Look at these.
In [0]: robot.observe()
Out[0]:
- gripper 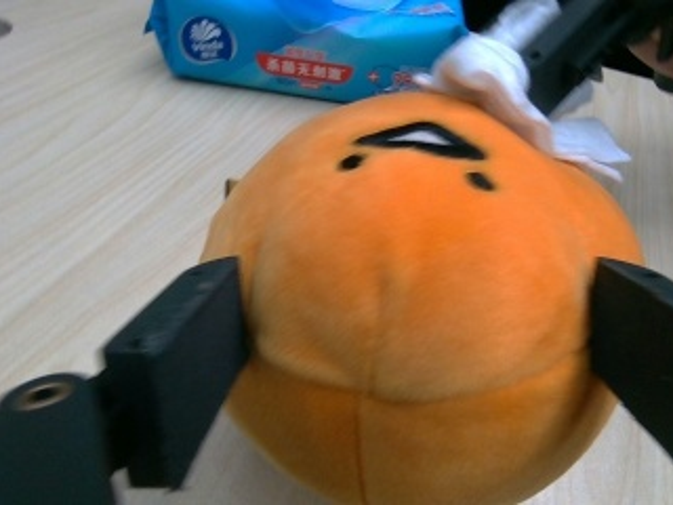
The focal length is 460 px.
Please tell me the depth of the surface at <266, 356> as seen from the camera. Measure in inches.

3.3

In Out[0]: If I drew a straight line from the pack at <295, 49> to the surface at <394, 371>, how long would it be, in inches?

10.0

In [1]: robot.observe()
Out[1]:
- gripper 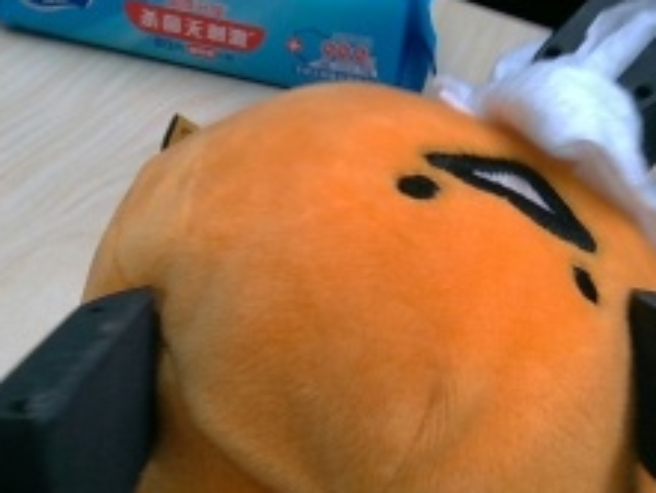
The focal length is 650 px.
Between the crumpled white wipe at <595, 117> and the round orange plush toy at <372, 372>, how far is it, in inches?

2.0

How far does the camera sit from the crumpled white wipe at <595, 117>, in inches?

3.8

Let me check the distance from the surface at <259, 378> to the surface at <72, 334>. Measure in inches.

0.9

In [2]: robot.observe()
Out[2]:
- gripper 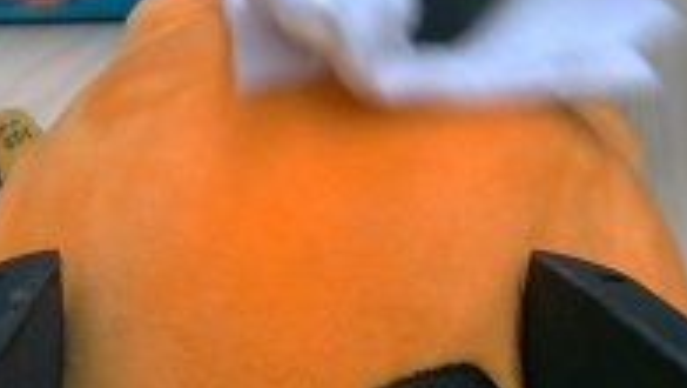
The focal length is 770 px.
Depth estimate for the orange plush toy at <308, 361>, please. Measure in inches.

3.3

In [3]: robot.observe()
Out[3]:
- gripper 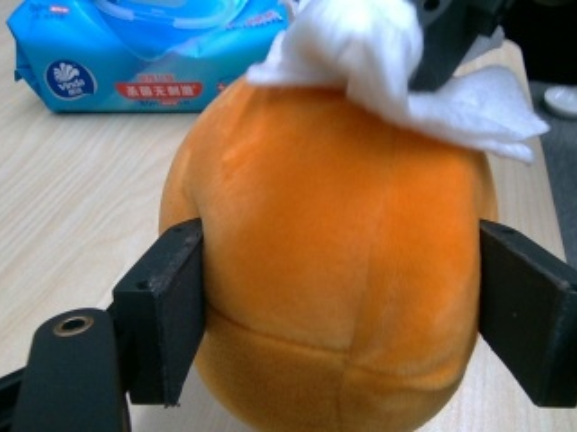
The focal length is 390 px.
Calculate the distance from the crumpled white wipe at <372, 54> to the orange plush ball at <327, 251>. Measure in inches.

1.4

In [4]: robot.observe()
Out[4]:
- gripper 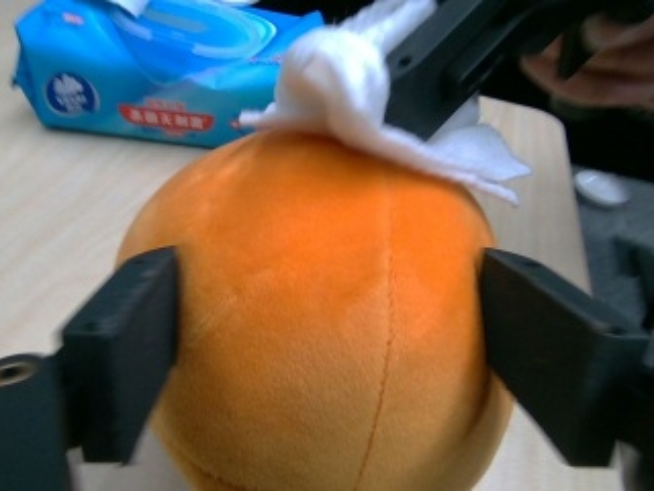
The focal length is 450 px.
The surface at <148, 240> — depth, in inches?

3.9

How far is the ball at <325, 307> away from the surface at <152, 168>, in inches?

9.2

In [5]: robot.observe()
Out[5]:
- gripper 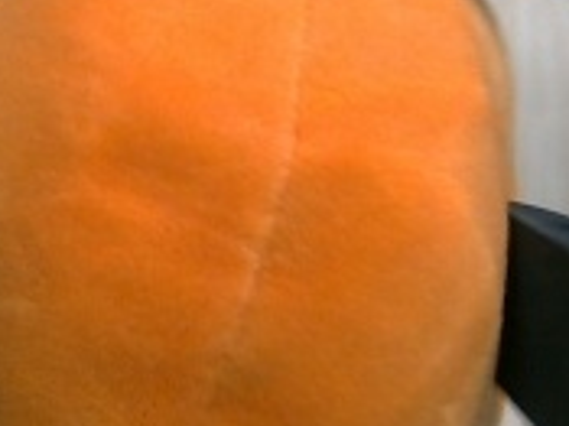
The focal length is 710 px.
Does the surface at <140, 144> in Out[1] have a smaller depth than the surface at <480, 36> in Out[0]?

No

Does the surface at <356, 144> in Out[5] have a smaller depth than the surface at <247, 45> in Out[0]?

Yes

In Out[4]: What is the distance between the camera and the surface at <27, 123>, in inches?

11.5

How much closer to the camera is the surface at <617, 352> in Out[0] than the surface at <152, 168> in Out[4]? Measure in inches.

7.9

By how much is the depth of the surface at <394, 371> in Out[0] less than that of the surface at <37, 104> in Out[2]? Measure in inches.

7.3

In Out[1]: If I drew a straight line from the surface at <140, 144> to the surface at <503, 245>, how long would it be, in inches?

7.8

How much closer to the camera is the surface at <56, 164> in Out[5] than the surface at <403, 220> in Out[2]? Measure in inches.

0.8

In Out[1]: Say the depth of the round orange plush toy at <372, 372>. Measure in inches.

3.3

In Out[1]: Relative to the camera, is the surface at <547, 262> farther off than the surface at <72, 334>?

Yes

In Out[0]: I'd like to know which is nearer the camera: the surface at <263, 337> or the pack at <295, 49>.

surface at <263, 337>

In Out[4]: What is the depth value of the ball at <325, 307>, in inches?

3.2

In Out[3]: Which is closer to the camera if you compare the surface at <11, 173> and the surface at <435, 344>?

surface at <435, 344>

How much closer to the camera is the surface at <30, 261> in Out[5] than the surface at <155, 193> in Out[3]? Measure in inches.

6.9

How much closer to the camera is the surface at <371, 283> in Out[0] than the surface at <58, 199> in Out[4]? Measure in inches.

6.7

